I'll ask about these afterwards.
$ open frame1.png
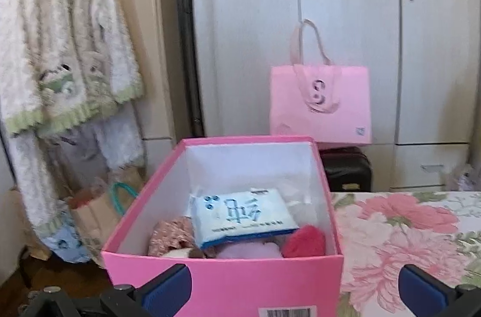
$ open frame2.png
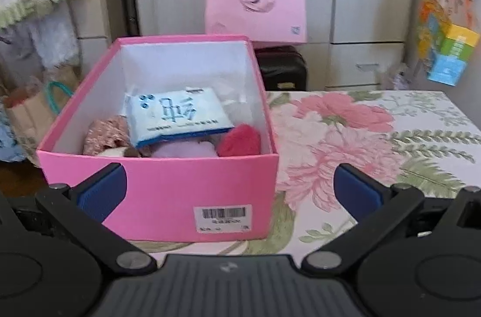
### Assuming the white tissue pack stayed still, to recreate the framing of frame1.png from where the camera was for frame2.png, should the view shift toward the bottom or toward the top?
toward the top

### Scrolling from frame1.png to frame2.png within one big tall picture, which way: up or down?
down

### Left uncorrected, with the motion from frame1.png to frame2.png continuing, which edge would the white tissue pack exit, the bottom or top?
top

